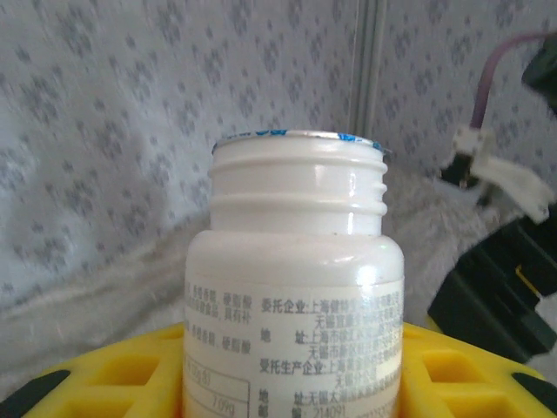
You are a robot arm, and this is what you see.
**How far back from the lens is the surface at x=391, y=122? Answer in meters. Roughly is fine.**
0.77m.

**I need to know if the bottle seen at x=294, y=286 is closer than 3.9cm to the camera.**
No.

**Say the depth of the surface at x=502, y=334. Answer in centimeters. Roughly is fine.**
18cm.

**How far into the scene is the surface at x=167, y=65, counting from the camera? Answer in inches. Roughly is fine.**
18in.

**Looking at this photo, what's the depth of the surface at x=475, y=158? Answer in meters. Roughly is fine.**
0.22m.

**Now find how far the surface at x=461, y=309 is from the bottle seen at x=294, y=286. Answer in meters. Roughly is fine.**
0.19m.

